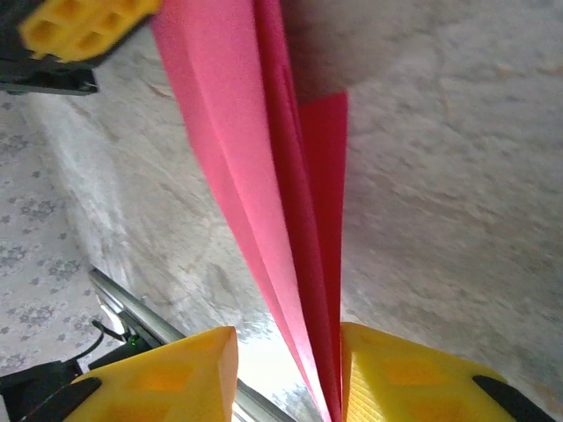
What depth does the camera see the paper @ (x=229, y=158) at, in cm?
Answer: 11.3
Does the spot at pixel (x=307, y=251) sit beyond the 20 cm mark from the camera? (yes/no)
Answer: no
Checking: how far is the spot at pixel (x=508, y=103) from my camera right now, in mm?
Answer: 63
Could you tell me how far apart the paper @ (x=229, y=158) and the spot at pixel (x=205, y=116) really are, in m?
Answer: 0.029
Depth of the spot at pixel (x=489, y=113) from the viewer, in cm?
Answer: 6.6
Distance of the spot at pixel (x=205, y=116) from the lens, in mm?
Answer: 131
